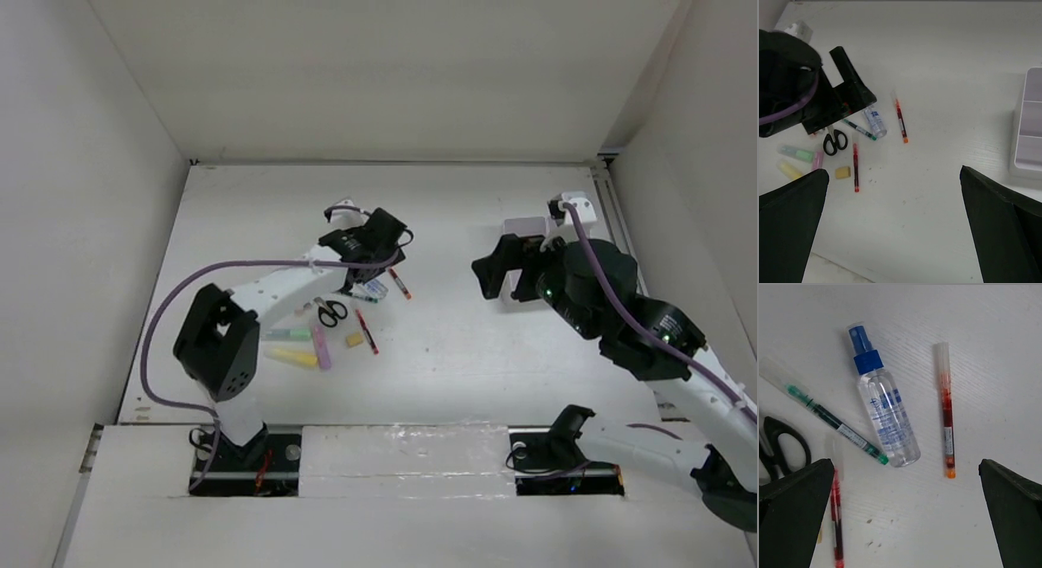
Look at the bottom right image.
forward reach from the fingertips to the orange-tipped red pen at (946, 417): 0.094 metres
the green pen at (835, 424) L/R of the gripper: Left
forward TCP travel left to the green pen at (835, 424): 0.071 metres
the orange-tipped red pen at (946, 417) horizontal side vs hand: Right
